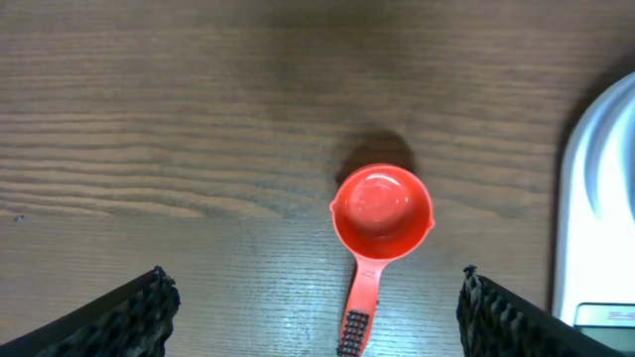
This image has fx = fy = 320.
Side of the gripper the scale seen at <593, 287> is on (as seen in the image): right
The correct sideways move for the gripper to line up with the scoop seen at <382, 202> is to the right.
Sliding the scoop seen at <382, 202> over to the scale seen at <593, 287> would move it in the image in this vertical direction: down.
